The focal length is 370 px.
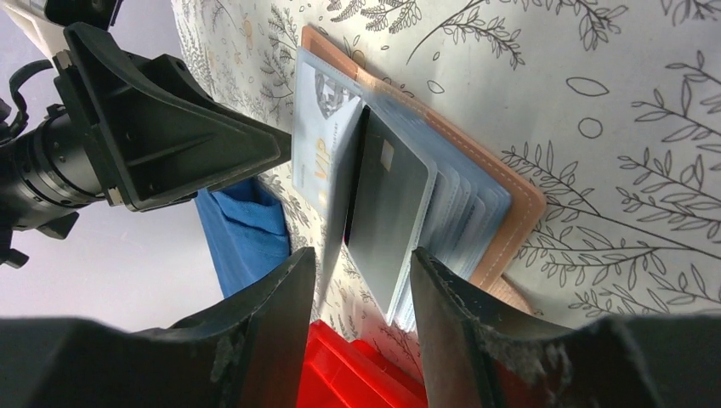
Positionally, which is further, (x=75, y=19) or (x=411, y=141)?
(x=75, y=19)

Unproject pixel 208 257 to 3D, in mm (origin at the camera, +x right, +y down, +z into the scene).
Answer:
(-293, 92, 693)

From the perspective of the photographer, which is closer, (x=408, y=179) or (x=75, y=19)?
(x=408, y=179)

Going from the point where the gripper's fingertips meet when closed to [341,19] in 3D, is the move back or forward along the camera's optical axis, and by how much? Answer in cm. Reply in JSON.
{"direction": "forward", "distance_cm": 2.7}

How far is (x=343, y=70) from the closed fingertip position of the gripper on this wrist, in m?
0.091

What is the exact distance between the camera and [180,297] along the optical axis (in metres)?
0.698

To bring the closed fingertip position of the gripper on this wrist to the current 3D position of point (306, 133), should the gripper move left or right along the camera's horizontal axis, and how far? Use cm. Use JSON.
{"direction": "left", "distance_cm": 3.1}

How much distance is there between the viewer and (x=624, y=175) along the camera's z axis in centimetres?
9.8

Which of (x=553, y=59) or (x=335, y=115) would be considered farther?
(x=335, y=115)

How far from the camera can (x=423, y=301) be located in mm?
115

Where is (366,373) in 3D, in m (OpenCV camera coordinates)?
(0.002, 0.091, 0.202)

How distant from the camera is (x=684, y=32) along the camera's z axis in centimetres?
8.0

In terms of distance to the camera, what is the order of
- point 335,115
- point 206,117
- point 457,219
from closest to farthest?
point 457,219 < point 335,115 < point 206,117

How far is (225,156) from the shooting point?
0.670 feet

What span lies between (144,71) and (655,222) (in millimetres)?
285

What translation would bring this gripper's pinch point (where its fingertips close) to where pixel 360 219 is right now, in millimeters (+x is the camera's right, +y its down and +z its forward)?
(-1, -12, 39)

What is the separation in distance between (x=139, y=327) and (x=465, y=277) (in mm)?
717

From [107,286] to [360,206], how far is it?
0.596 metres

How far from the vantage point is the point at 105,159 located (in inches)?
7.76

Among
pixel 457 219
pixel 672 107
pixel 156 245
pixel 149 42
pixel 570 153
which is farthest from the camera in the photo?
pixel 156 245

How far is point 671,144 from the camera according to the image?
0.289 feet

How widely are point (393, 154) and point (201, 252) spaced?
0.625 metres

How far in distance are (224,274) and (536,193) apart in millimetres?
492

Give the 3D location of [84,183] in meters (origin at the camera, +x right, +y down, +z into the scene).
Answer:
(-0.173, -0.016, 0.226)

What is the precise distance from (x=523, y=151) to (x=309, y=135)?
0.382ft

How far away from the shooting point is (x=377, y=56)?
0.537 ft

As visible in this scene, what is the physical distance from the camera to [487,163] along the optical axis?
130 millimetres
